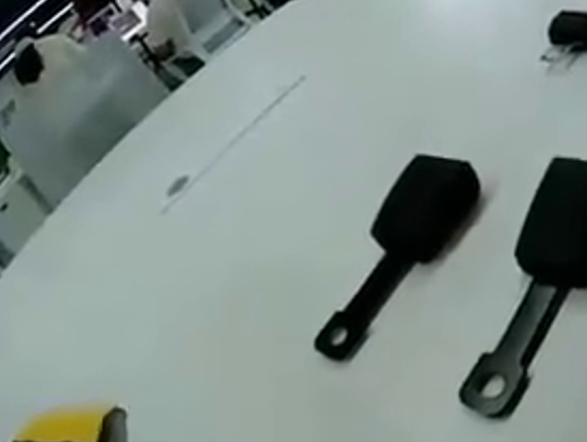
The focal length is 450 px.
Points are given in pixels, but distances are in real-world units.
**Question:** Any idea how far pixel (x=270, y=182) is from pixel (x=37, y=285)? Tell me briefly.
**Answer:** Estimated: 19.4 inches.

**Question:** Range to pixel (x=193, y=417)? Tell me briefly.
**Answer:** Around 12.1 inches.

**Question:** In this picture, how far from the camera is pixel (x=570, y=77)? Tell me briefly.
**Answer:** Maybe 12.8 inches.

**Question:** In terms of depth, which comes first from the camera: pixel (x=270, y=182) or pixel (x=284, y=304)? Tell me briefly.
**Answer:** Pixel (x=284, y=304), it seems.

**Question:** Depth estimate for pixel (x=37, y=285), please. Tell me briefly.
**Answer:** Looks like 26.9 inches.

